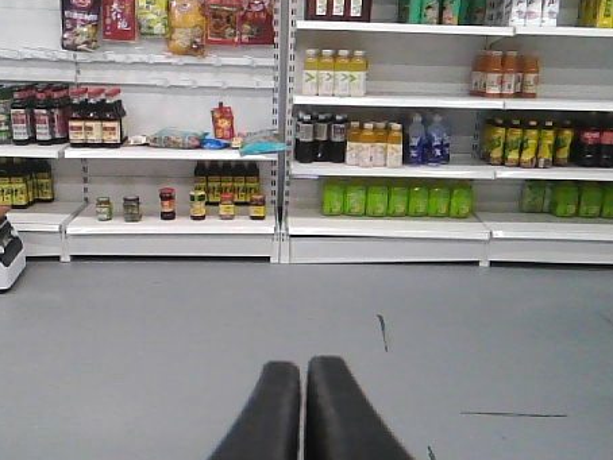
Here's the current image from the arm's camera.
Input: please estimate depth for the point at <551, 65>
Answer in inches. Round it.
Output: around 120 in
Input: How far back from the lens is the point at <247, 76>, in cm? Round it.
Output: around 303 cm
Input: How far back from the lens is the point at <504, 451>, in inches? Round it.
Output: around 65 in
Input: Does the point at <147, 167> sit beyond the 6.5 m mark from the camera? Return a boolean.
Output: false
